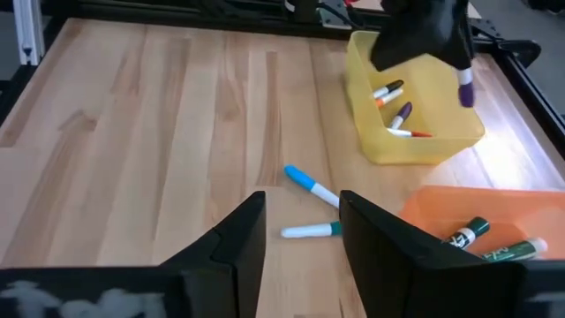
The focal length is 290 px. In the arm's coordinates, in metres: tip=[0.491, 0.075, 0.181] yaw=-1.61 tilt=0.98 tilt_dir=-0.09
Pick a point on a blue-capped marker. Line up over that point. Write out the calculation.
Blue-capped marker: pixel (309, 186)
Where the gripper would land: (276, 296)
Error right in the picture ≈ 0.036 m
Error up in the picture ≈ 0.110 m
Picture right, in the arm's axes = (cos(yaw), sin(yaw)) = (cos(-1.61), sin(-1.61)) = (-0.039, -0.999)
Picture up, in the arm's axes = (-sin(yaw), cos(yaw)) = (0.999, -0.039)
Move = error right × picture right + error up × picture up = 0.036 × (-0.039, -0.999) + 0.110 × (0.999, -0.039) = (0.108, -0.040) m
Goal = tip + move = (0.491, 0.075) + (0.108, -0.040) = (0.599, 0.035) m
Length of the move = √(0.108² + (-0.040)²) = 0.115 m
Already lined up (within 0.02 m)? 0.115 ≥ 0.02, so no
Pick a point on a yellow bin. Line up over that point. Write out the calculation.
Yellow bin: pixel (402, 116)
Where the gripper would land: (276, 296)
Error right in the picture ≈ 0.171 m
Error up in the picture ≈ 0.227 m
Picture right, in the arm's axes = (cos(yaw), sin(yaw)) = (cos(-1.61), sin(-1.61)) = (-0.039, -0.999)
Picture up, in the arm's axes = (-sin(yaw), cos(yaw)) = (0.999, -0.039)
Move = error right × picture right + error up × picture up = 0.171 × (-0.039, -0.999) + 0.227 × (0.999, -0.039) = (0.220, -0.180) m
Goal = tip + move = (0.491, 0.075) + (0.220, -0.180) = (0.711, -0.105) m
Length of the move = √(0.220² + (-0.180)²) = 0.284 m
Already lined up (within 0.02 m)? 0.284 ≥ 0.02, so no
